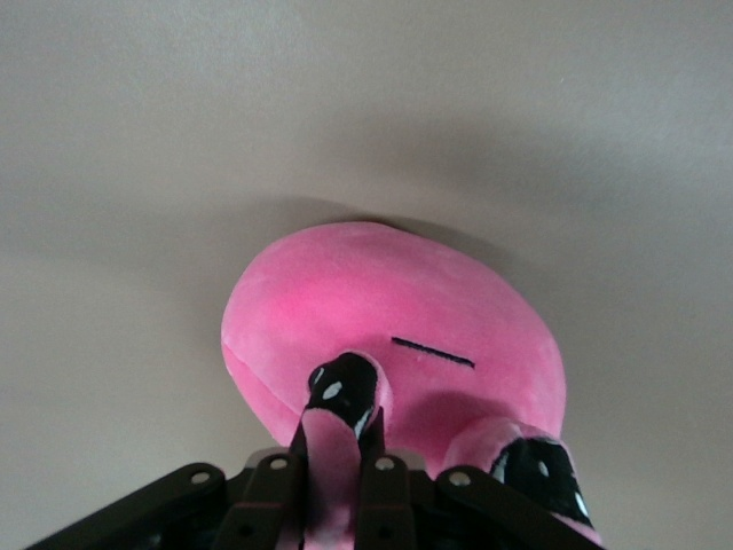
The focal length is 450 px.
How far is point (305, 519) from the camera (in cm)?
11.9
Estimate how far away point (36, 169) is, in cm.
27.3
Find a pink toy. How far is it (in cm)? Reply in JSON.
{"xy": [466, 384], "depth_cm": 18.0}
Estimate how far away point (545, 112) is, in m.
0.263
